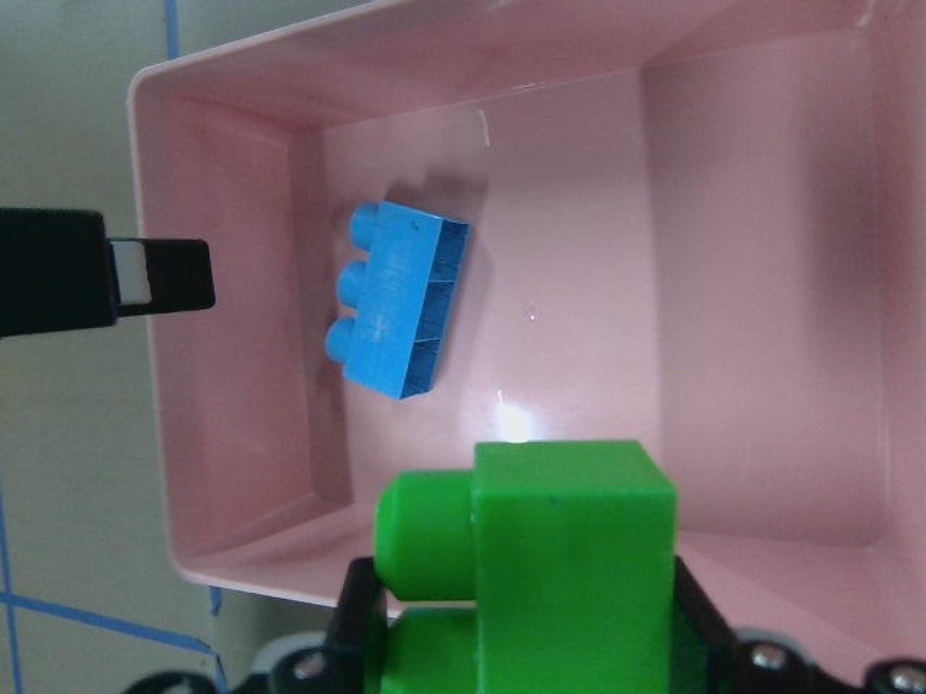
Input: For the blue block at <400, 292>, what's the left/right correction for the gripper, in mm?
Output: About 46mm left, I think.
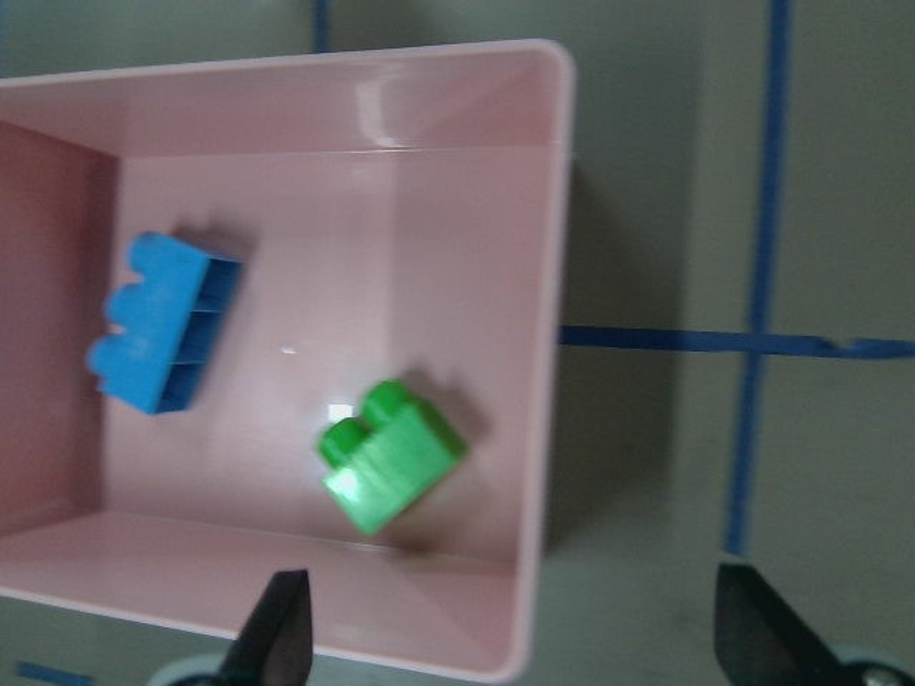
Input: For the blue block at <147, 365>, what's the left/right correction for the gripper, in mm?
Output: About 186mm left, I think.
